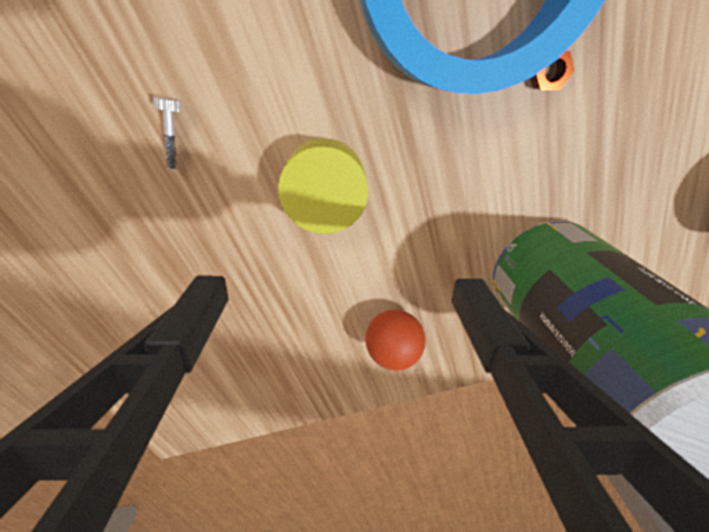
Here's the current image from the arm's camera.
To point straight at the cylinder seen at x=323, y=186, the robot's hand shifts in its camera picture up.
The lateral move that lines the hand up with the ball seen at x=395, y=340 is 3.1 centimeters right.
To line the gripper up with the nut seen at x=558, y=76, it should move 10.6 centimeters right and 6.7 centimeters up.
